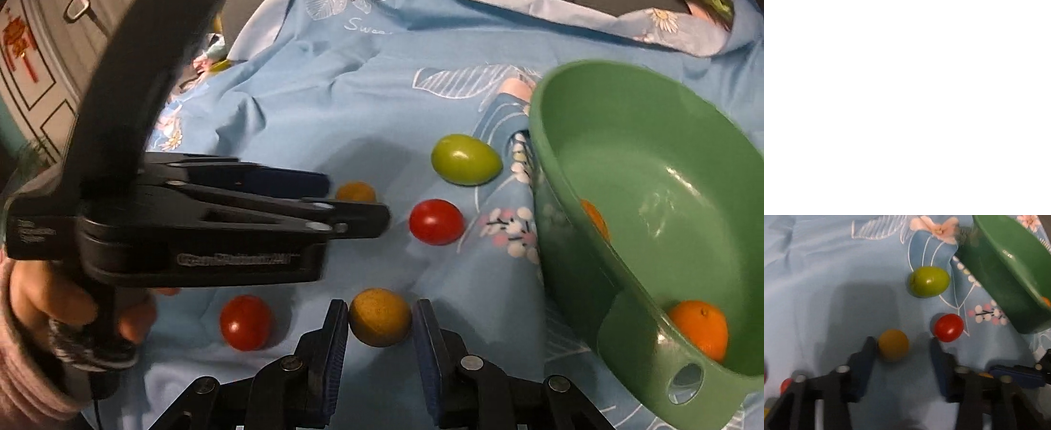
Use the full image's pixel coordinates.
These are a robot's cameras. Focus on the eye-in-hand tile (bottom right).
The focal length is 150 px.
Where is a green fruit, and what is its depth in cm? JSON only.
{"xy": [929, 282], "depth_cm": 14.2}
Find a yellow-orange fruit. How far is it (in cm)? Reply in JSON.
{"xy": [893, 344], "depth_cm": 11.0}
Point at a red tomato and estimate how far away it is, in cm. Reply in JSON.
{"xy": [949, 327], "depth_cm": 12.7}
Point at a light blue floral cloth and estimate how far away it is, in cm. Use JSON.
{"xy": [811, 270], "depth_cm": 14.6}
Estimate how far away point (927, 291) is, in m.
0.15
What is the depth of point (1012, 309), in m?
0.12
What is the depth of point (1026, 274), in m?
0.22
